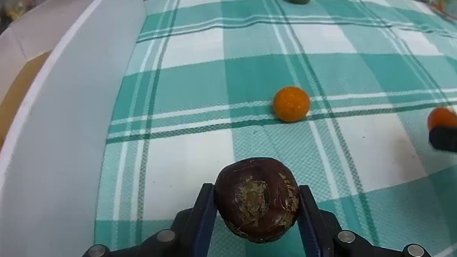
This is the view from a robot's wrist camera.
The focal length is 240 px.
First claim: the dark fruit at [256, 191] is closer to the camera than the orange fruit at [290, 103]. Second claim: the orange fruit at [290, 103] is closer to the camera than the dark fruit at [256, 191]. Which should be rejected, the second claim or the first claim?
The second claim
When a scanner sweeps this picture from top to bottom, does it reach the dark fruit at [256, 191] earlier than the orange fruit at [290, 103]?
No
